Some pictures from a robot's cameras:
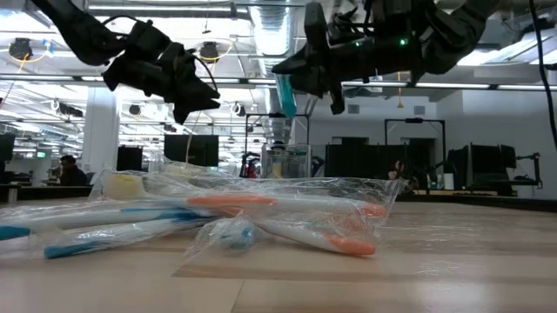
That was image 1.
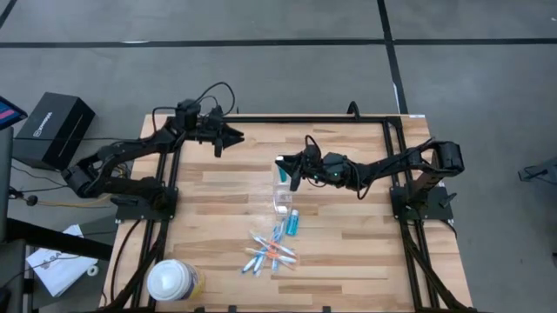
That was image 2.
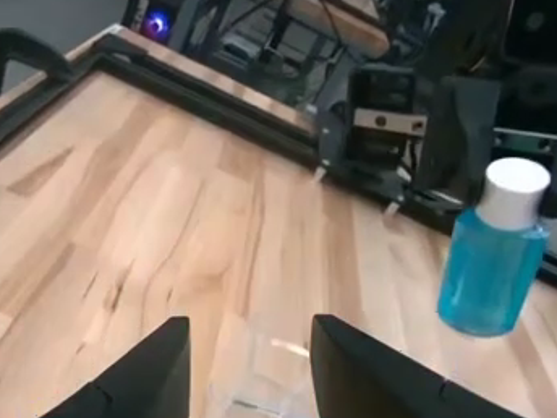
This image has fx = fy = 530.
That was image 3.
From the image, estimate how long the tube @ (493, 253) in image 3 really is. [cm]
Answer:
roughly 7.9 centimeters
